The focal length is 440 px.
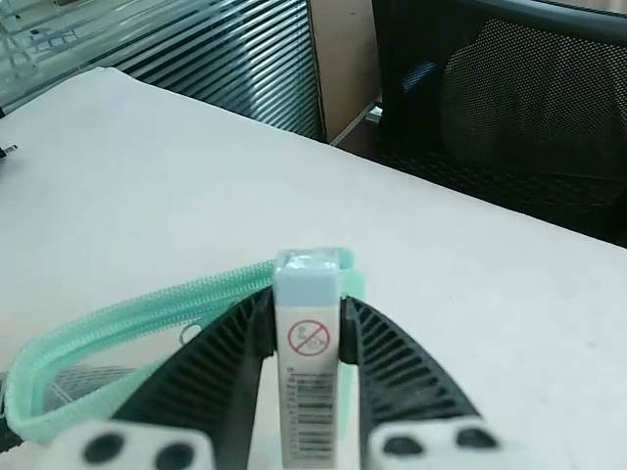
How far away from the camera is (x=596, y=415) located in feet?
1.09

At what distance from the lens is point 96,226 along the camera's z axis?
0.46m

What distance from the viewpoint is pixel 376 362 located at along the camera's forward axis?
0.10 metres

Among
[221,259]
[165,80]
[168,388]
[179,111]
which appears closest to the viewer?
[168,388]

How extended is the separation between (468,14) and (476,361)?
1.254 feet

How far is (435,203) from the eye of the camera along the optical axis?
1.591 ft

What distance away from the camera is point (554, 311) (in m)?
0.39

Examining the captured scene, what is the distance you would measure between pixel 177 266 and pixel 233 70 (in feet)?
2.42

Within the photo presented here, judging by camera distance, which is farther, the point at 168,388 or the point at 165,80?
the point at 165,80

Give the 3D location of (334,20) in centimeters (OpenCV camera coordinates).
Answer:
(2.9, -54.7, 112.6)

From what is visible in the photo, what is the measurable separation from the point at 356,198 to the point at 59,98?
464 millimetres

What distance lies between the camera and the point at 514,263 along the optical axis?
16.94 inches

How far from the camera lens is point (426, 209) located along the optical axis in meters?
0.48

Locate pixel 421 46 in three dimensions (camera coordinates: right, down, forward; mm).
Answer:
(130, -250, 587)

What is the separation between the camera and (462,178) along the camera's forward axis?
68.0cm

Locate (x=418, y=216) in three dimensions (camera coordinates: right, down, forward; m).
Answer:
(0.102, -0.020, 0.472)

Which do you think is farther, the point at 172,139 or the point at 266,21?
the point at 266,21

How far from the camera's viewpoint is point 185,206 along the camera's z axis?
482 mm

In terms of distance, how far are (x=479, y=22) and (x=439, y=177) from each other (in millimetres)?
245

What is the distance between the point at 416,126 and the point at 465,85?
0.13 metres

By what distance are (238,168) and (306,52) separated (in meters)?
0.80

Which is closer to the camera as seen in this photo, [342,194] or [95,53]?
[342,194]

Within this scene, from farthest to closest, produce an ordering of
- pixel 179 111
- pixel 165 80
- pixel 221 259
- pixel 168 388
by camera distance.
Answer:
pixel 165 80 → pixel 179 111 → pixel 221 259 → pixel 168 388
